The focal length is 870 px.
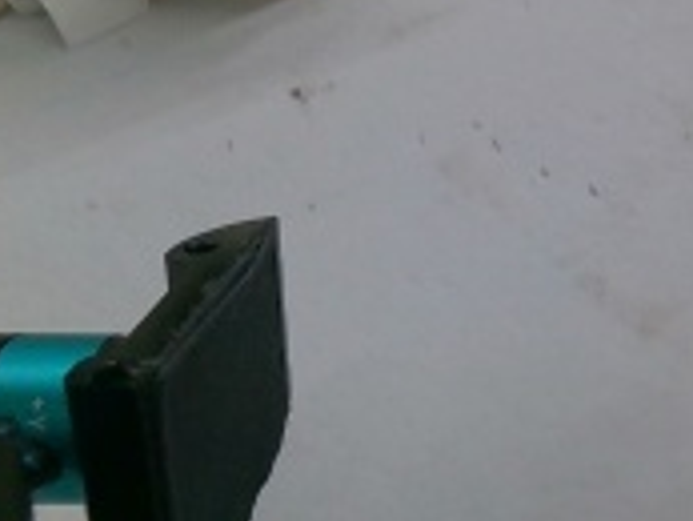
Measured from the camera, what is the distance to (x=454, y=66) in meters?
0.264

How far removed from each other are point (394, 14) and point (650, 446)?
6.44 inches

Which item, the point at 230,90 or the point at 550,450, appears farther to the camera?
the point at 230,90

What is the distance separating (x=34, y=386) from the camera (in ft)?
0.271

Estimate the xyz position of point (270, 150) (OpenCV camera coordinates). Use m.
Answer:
(-0.020, -0.030, 0.242)

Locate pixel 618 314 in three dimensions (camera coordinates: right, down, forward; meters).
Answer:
(0.066, 0.013, 0.205)

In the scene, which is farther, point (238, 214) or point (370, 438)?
point (238, 214)

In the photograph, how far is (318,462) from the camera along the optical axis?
184 millimetres

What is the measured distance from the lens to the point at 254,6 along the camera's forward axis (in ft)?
0.929

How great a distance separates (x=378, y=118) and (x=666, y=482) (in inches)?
5.02

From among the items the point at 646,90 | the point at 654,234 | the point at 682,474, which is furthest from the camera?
the point at 646,90

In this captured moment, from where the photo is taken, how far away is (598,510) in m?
0.174

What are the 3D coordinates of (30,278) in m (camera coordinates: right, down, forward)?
(-0.073, 0.004, 0.216)

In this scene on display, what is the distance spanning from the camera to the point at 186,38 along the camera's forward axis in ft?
0.897

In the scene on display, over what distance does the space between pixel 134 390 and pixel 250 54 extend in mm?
208

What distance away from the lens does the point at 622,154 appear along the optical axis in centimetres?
23.9

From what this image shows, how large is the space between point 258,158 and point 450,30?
0.081 meters

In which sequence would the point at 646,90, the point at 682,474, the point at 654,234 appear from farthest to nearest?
the point at 646,90 > the point at 654,234 > the point at 682,474

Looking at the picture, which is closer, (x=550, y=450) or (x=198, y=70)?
(x=550, y=450)

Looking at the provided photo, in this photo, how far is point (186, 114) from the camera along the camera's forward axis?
252 millimetres

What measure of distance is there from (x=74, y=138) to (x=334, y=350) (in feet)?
0.325

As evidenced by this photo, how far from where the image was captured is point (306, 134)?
0.246m
